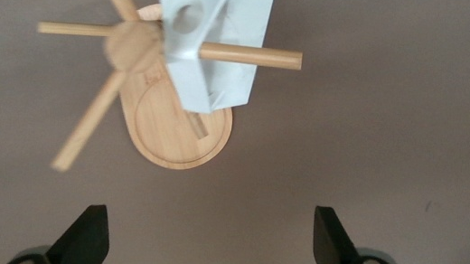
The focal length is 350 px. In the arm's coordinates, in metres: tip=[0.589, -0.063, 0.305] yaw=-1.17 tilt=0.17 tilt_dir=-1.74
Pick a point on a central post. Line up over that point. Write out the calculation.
Central post: at (134, 45)
Going straight down, the gripper lands at: (195, 117)
Error right in the picture ≈ -0.031 m
Error up in the picture ≈ 0.085 m
Picture right, in the arm's axes = (cos(yaw), sin(yaw)) = (cos(-1.17), sin(-1.17)) = (0.390, -0.921)
Picture up, in the arm's axes = (-sin(yaw), cos(yaw)) = (0.921, 0.390)
Move = error right · picture right + error up · picture up = -0.031 · (0.390, -0.921) + 0.085 · (0.921, 0.390) = (0.066, 0.062) m
Target = tip + move = (0.589, -0.063) + (0.066, 0.062) = (0.655, -0.001) m
Distance to move = √(0.066² + 0.062²) = 0.091 m
Lined up before moving (within 0.02 m)? 0.091 ≥ 0.02, so no
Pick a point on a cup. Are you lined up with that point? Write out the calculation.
Cup: at (217, 2)
Going straight down, the gripper lands at: (195, 117)
Error right in the picture ≈ 0.012 m
Error up in the picture ≈ 0.107 m
Picture right, in the arm's axes = (cos(yaw), sin(yaw)) = (cos(-1.17), sin(-1.17)) = (0.390, -0.921)
Picture up, in the arm's axes = (-sin(yaw), cos(yaw)) = (0.921, 0.390)
Move = error right · picture right + error up · picture up = 0.012 · (0.390, -0.921) + 0.107 · (0.921, 0.390) = (0.103, 0.031) m
Target = tip + move = (0.589, -0.063) + (0.103, 0.031) = (0.692, -0.032) m
Distance to move = √(0.103² + 0.031²) = 0.108 m
Lined up (within 0.02 m)? 0.108 ≥ 0.02, so no
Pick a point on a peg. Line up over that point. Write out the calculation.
Peg: at (253, 57)
Going straight down, the gripper lands at: (195, 117)
Error right in the picture ≈ 0.029 m
Error up in the picture ≈ 0.077 m
Picture right, in the arm's axes = (cos(yaw), sin(yaw)) = (cos(-1.17), sin(-1.17)) = (0.390, -0.921)
Picture up, in the arm's axes = (-sin(yaw), cos(yaw)) = (0.921, 0.390)
Move = error right · picture right + error up · picture up = 0.029 · (0.390, -0.921) + 0.077 · (0.921, 0.390) = (0.082, 0.003) m
Target = tip + move = (0.589, -0.063) + (0.082, 0.003) = (0.671, -0.060) m
Distance to move = √(0.082² + 0.003²) = 0.082 m
Lined up before moving (within 0.02 m)? 0.082 ≥ 0.02, so no
